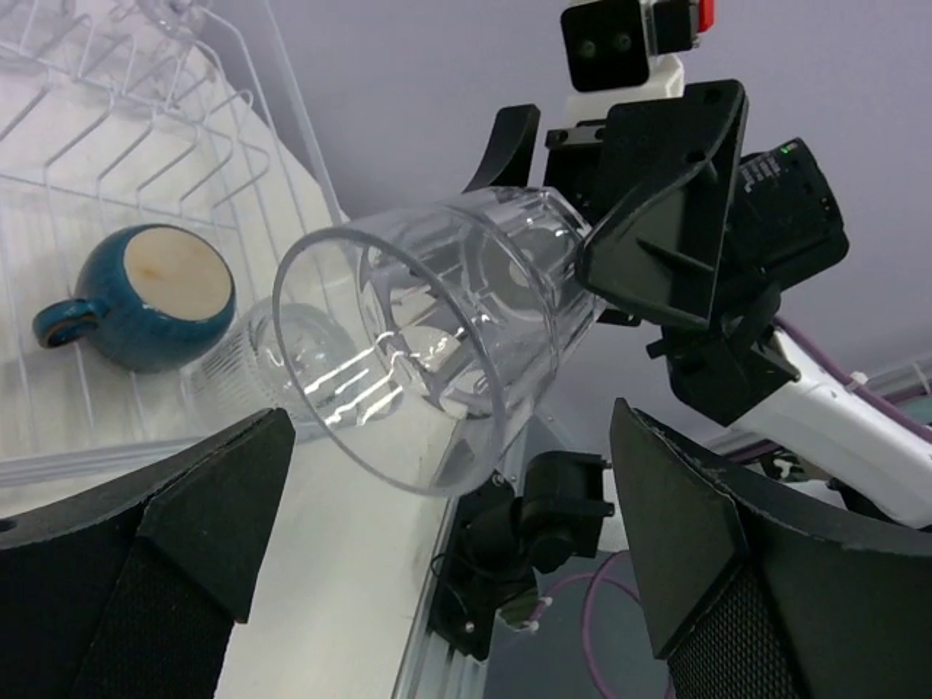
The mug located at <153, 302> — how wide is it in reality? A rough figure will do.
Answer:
3 in
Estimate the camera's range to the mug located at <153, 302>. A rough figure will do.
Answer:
12 in
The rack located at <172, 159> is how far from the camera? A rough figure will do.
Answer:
19 in
